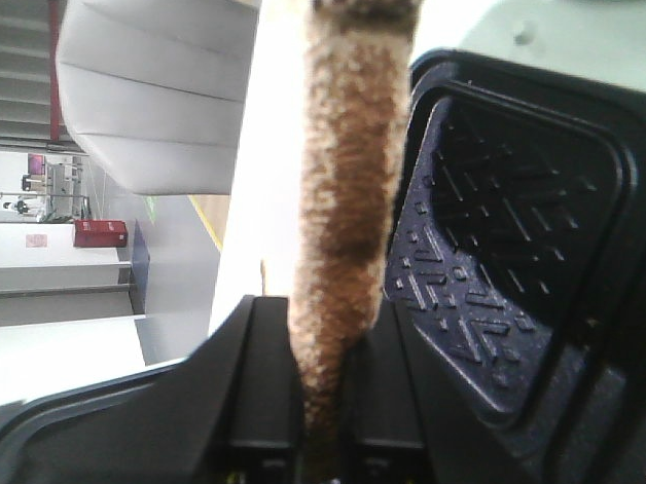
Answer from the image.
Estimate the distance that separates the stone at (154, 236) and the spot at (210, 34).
This image doesn't seem to have a stone in it.
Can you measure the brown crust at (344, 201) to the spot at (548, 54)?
The spot at (548, 54) lies at a distance from the brown crust at (344, 201) of about 12.1 centimetres.
